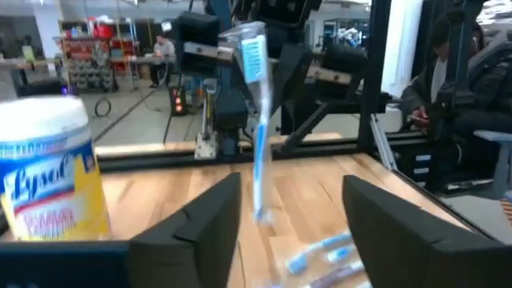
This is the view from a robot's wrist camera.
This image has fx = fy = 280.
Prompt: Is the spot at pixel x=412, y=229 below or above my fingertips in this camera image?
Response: below

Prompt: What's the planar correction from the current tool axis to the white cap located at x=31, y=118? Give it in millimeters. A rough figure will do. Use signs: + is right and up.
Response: -274, -28

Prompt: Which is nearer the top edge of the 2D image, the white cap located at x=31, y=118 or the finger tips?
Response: the white cap located at x=31, y=118

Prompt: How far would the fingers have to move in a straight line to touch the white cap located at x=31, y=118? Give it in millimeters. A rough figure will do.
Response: 337

